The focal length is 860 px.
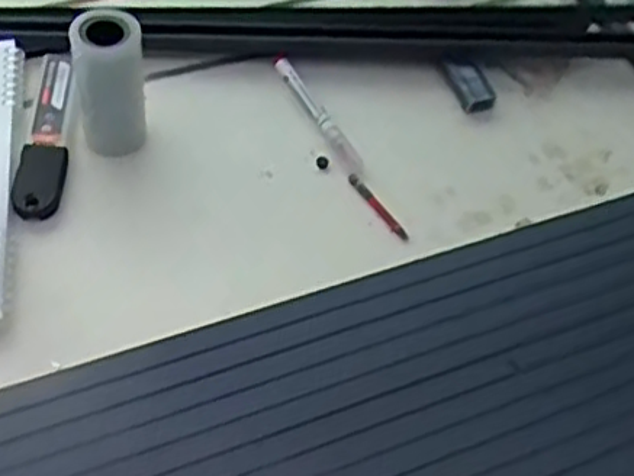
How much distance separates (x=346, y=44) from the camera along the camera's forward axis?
77.0cm

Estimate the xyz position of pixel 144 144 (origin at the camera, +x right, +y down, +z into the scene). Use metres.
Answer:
(-0.134, -0.073, 0.663)

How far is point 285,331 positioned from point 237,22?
37.2 centimetres

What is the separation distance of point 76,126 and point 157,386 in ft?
0.673

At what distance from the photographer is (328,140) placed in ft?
2.192

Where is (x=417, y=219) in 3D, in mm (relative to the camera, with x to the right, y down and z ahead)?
(74, -13, 643)

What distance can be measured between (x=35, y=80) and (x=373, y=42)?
0.287 meters

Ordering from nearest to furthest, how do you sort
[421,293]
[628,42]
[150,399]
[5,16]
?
[150,399]
[421,293]
[5,16]
[628,42]

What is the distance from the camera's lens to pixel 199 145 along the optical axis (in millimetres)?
667

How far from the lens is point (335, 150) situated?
66.2 centimetres

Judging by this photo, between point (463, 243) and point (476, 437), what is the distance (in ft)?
0.512

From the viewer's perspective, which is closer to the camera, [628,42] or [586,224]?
[586,224]

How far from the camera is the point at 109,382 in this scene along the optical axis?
0.547m

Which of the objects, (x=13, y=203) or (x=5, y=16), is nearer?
(x=13, y=203)

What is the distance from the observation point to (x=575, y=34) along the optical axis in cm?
79.4

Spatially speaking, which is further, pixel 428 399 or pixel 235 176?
pixel 235 176

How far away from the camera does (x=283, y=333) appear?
1.985 feet

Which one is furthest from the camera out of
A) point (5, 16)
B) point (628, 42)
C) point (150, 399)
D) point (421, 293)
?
point (628, 42)

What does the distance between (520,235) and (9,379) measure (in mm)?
378

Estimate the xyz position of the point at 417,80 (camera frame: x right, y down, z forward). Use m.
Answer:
(0.085, -0.134, 0.736)

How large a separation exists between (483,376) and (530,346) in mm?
43

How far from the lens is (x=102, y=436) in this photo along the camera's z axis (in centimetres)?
52.6

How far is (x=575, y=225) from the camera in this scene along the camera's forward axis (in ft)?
2.211
